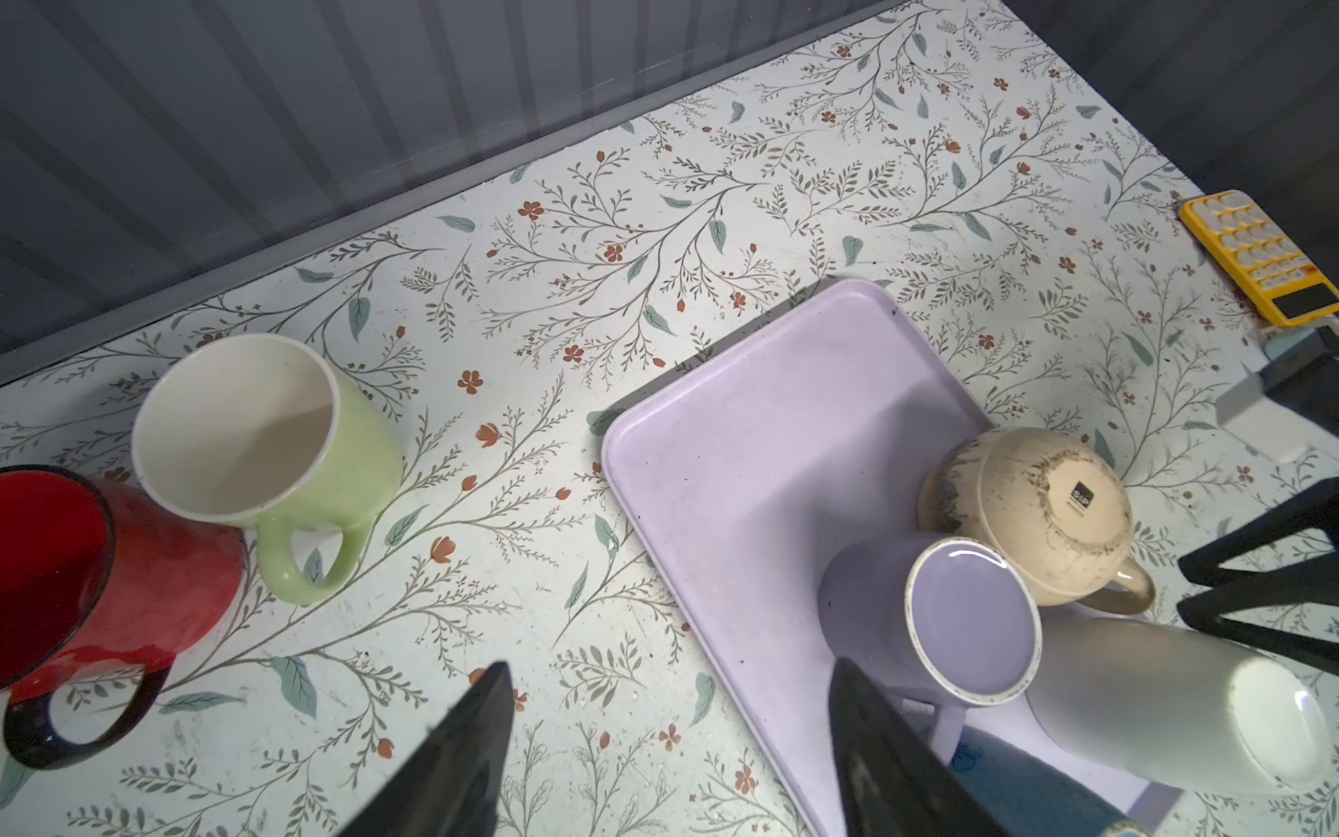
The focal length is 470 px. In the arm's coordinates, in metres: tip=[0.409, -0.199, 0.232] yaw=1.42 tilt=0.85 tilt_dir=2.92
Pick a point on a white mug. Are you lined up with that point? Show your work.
White mug: pixel (1159, 695)
Where the gripper would land if lowered vertically: (637, 642)
Offset right in the image: about 0.266 m
Offset up in the image: about -0.024 m
Image right, in the arm's axes = (cos(yaw), sin(yaw)) = (cos(1.42), sin(1.42)) = (0.150, 0.989)
Image up, in the arm's axes = (-sin(yaw), cos(yaw)) = (-0.989, 0.150)
Move = offset right * image right + offset up * image up = 0.266 * (0.150, 0.989) + (-0.024) * (-0.989, 0.150) = (0.064, 0.259) m
New position = tip + move = (0.409, -0.199) + (0.064, 0.259) = (0.473, 0.060) m
Distance to move = sqrt(0.064^2 + 0.259^2) = 0.267 m
Lined up (within 0.02 m)? 0.267 >= 0.02, so no
